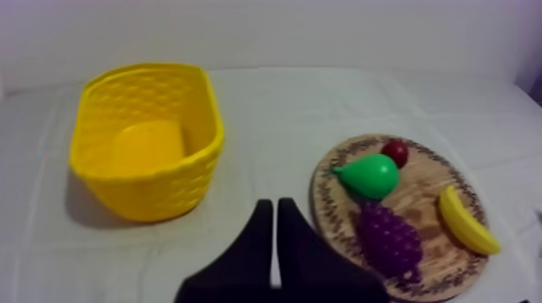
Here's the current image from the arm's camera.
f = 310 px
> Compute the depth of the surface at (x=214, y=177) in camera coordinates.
46.3 cm
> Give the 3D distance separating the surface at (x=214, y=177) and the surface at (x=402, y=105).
48.3 cm
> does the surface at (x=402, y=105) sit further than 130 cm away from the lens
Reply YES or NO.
NO
